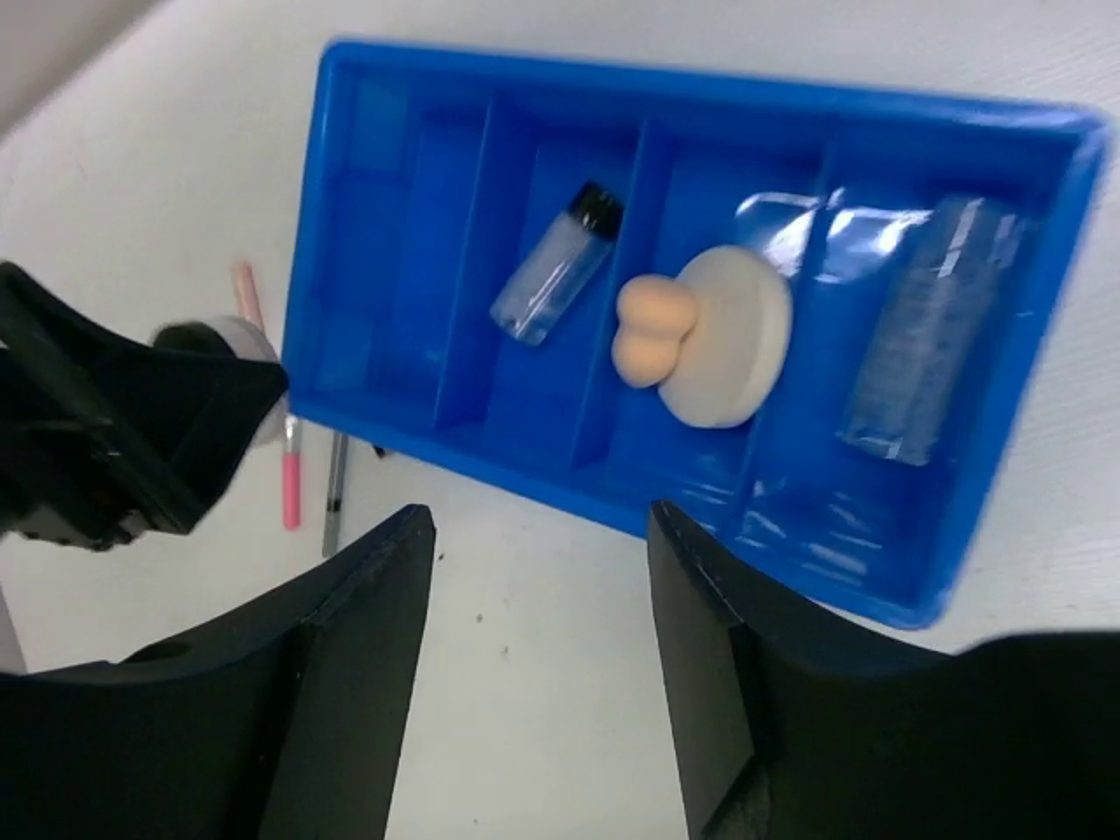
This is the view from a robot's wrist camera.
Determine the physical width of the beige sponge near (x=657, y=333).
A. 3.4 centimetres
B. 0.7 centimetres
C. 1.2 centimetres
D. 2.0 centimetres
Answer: A
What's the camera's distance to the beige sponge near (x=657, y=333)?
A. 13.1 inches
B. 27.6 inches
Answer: A
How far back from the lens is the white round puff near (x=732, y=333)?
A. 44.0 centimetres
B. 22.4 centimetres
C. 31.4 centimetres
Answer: C
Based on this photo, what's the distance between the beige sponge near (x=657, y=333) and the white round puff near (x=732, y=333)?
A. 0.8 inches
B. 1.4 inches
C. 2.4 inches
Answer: B
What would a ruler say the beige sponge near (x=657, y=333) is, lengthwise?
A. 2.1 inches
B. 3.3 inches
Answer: A
